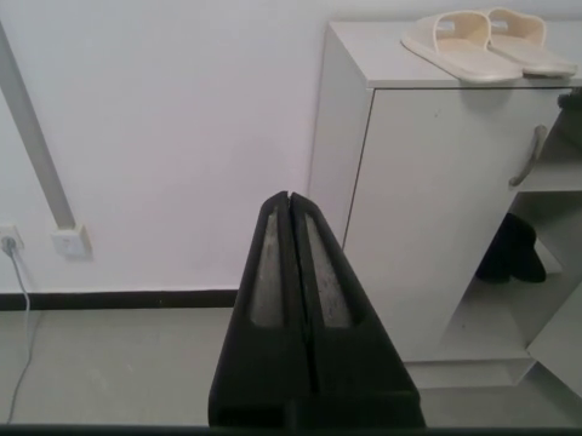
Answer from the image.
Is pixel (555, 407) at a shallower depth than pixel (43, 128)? no
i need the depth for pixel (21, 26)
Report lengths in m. 0.578 m
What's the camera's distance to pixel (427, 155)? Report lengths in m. 0.505 m
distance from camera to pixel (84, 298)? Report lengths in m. 0.902 m
